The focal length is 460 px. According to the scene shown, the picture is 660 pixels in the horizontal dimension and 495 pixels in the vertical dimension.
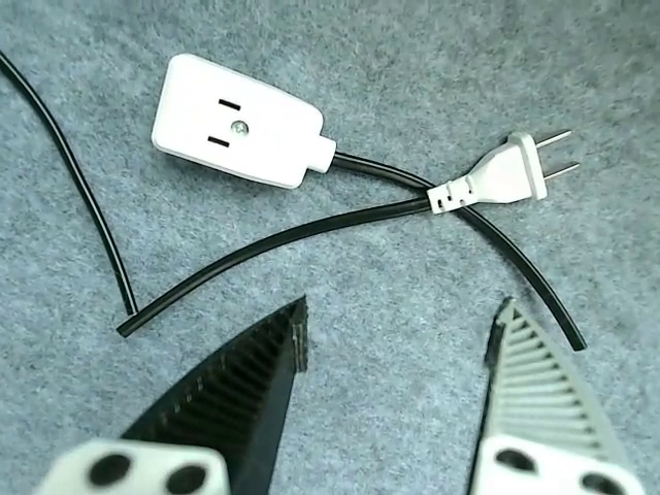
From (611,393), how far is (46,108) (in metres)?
0.252

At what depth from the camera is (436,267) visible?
0.183 meters

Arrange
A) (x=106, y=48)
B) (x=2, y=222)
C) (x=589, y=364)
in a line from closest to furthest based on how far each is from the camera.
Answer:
(x=106, y=48)
(x=2, y=222)
(x=589, y=364)

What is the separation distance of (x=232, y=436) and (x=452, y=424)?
155mm

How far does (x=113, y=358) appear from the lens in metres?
0.199

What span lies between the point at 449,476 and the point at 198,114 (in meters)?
0.198

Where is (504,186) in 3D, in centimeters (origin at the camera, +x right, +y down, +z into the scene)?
(6.0, -2.1, 16.1)

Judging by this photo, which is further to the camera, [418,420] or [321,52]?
[418,420]

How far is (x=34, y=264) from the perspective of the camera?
0.182m

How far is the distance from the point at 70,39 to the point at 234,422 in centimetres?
13.8

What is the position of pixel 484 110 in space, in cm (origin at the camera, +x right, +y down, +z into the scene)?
(5.3, -4.7, 16.2)

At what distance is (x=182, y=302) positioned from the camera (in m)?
0.189

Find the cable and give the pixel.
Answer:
[278,240]

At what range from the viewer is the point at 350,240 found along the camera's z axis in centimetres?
17.9

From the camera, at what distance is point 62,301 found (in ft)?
0.618

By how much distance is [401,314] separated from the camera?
19.1cm

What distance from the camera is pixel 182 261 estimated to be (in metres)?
0.182

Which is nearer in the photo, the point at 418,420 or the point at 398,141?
the point at 398,141
